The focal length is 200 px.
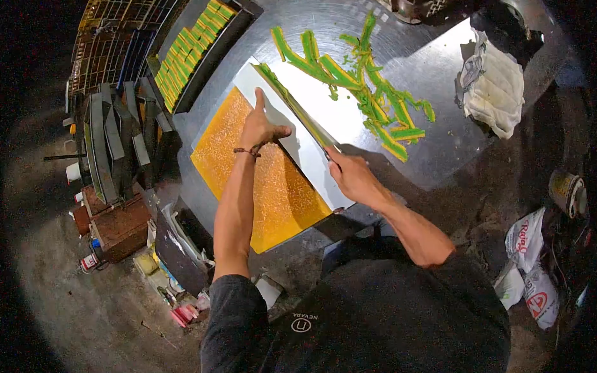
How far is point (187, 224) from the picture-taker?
848mm

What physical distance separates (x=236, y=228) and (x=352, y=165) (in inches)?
9.13

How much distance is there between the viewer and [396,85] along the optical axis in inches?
13.58

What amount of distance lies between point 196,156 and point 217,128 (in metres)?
0.153

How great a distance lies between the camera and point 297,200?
50.7cm

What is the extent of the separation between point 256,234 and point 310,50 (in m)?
0.555

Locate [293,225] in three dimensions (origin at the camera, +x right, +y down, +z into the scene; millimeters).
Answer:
(-13, 110, 540)

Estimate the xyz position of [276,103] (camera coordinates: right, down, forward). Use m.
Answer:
(-0.052, -0.194, 0.426)

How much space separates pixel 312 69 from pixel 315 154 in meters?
0.209

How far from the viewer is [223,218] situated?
0.323m

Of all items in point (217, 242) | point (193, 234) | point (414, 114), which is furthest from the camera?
point (193, 234)

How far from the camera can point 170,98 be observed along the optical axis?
0.527m

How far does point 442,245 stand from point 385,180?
0.210 meters

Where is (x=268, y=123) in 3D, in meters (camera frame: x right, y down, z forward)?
(-0.061, -0.129, 0.388)

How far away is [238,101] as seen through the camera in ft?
1.590

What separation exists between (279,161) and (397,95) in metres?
0.326

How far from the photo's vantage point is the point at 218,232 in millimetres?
319

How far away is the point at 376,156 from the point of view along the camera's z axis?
422mm

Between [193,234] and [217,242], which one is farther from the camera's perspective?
[193,234]

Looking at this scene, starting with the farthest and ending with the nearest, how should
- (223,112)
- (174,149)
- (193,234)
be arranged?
1. (193,234)
2. (174,149)
3. (223,112)

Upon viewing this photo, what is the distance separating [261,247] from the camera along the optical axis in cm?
62.8

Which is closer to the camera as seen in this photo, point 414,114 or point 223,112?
point 414,114
